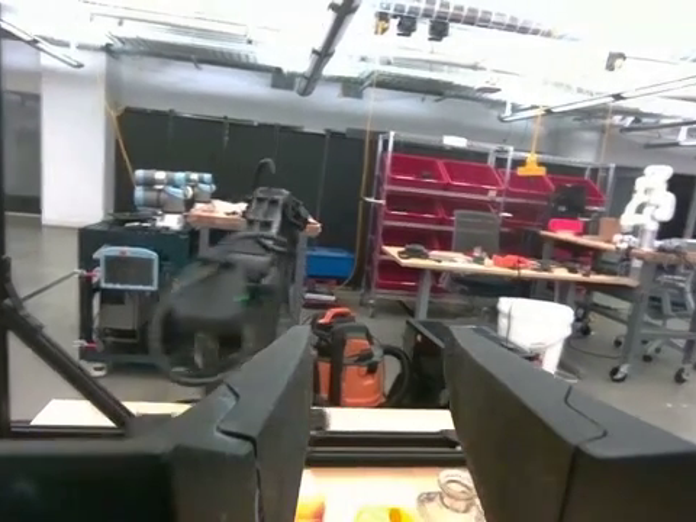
camera proximity the spot at pixel (x=125, y=254) vs the spot at pixel (x=348, y=215)	The spot at pixel (x=125, y=254).
point-to-point distance the spot at pixel (x=100, y=328)–the spot at pixel (x=624, y=180)	5.32 meters.
camera-to-spot at pixel (x=128, y=145) distance	4.65 meters.
